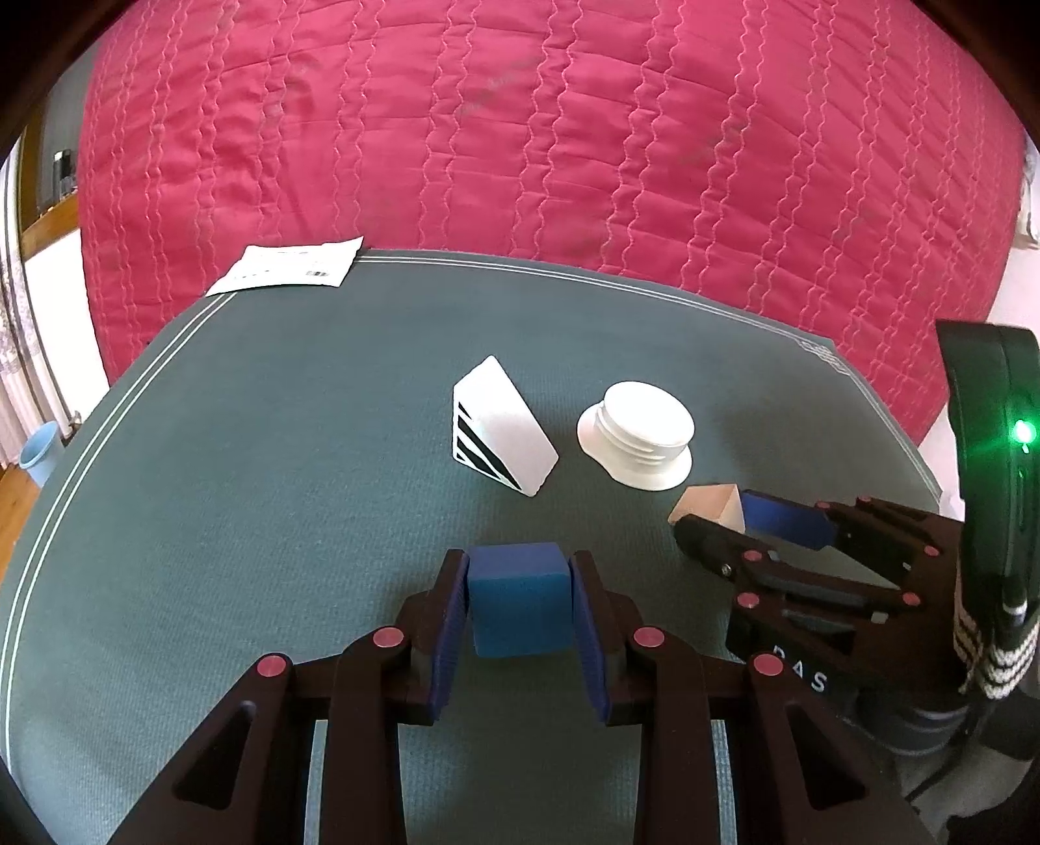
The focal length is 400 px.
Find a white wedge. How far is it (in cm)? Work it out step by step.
Location: (501, 426)
Opposite edges: (458, 381), (532, 496)
Size in pixels = √((532 - 458)² + (496 - 381)²) = 137 px
Actual size ≈ 6.0 cm
Distance from the camera = focal length · actual size / size in pixels = 400 · 6.0 / 137 = 17.5 cm
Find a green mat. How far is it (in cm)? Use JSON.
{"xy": [260, 423], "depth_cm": 18.3}
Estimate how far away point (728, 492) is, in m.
0.165
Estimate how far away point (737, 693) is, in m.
0.063
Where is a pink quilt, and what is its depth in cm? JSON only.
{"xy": [553, 130], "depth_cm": 30.4}
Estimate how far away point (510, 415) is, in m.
0.174
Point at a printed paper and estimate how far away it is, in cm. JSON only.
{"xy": [290, 267], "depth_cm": 30.8}
